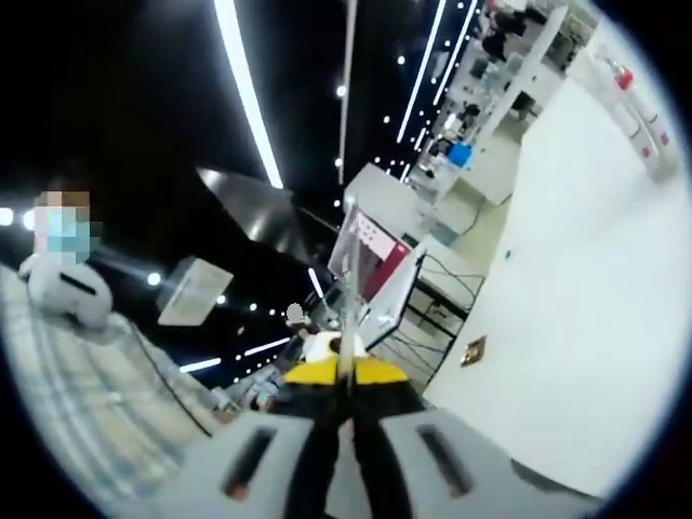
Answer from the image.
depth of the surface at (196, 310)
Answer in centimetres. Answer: 241.1
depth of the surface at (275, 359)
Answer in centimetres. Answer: 573.8
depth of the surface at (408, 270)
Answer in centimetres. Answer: 57.9
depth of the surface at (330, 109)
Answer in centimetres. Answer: 287.4
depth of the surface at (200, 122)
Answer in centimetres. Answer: 142.6
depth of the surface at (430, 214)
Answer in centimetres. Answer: 394.6
